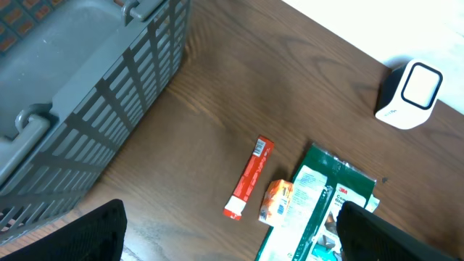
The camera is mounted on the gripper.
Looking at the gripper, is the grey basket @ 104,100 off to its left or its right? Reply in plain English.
Left, judging by the image.
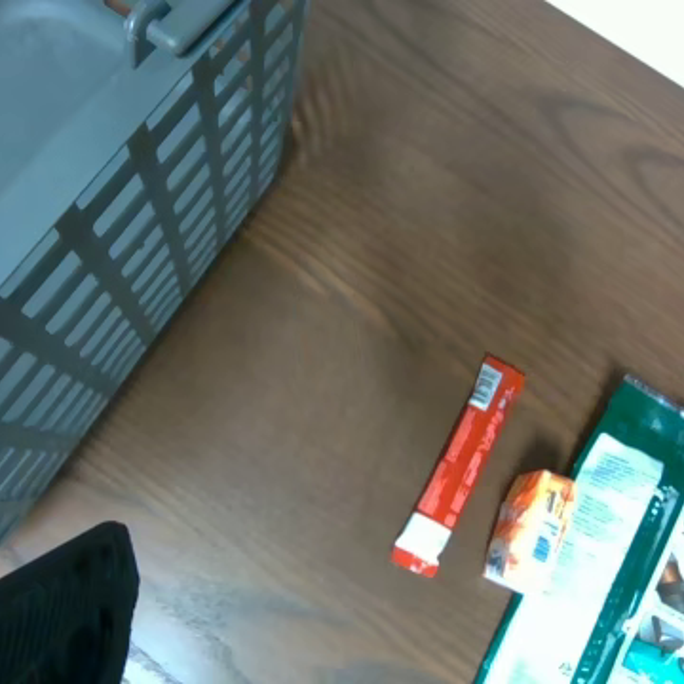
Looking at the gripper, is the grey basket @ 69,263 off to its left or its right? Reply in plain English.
Left, judging by the image.
